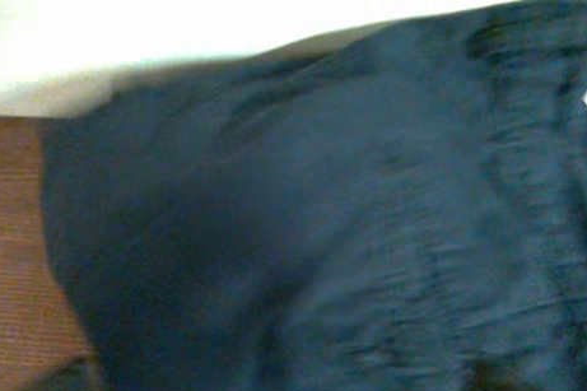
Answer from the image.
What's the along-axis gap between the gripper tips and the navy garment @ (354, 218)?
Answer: Still 15.1cm.
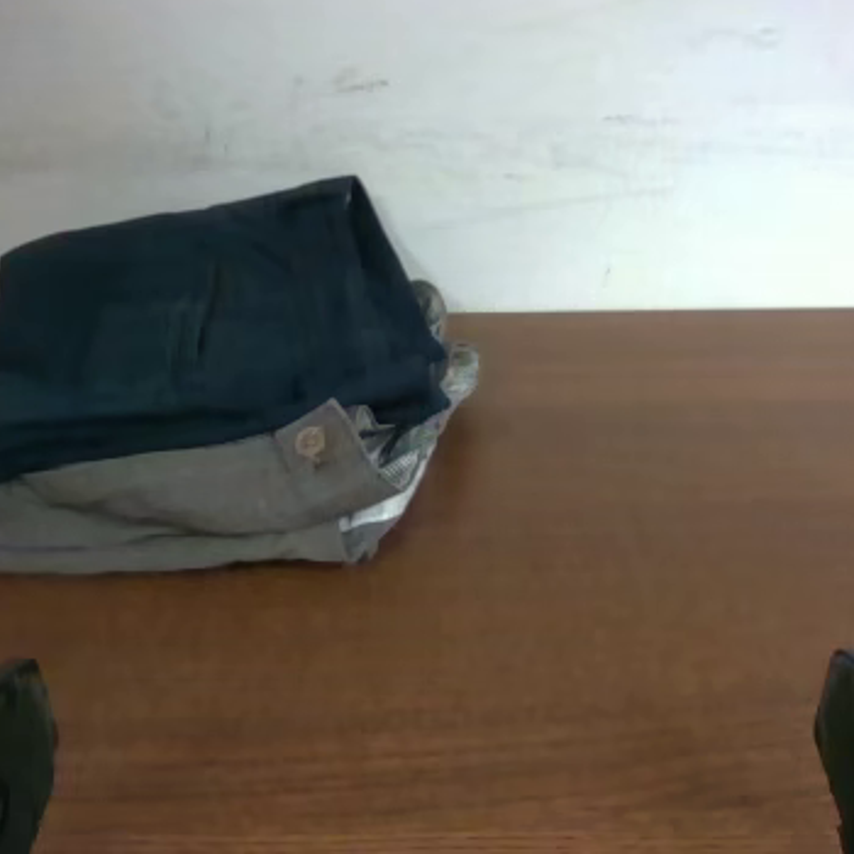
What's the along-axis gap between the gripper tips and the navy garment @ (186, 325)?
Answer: Still 34.8cm.
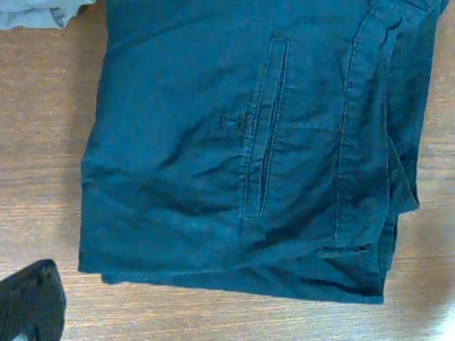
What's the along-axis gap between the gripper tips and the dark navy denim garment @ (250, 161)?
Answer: Still 21.1cm.
